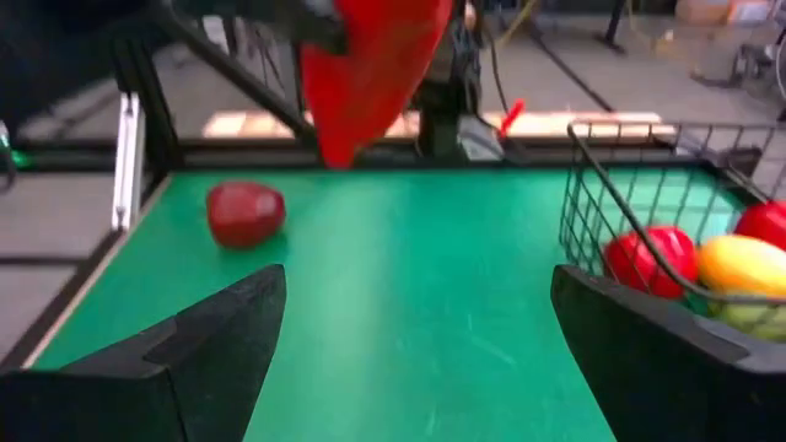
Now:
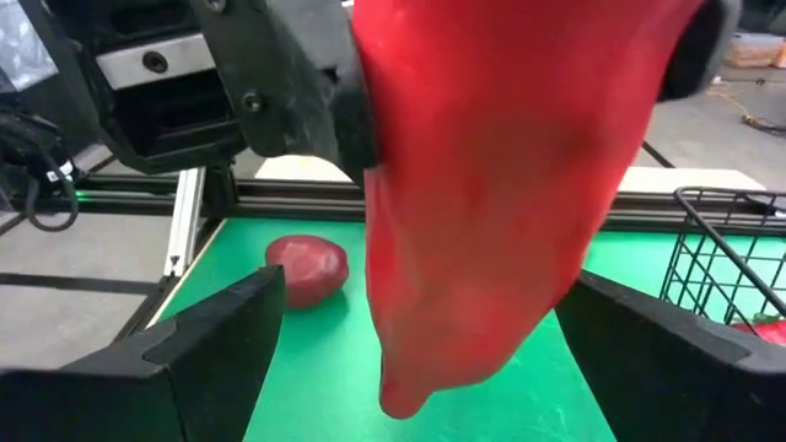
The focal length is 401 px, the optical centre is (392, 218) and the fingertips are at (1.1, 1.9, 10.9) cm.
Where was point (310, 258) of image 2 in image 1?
[249, 201]
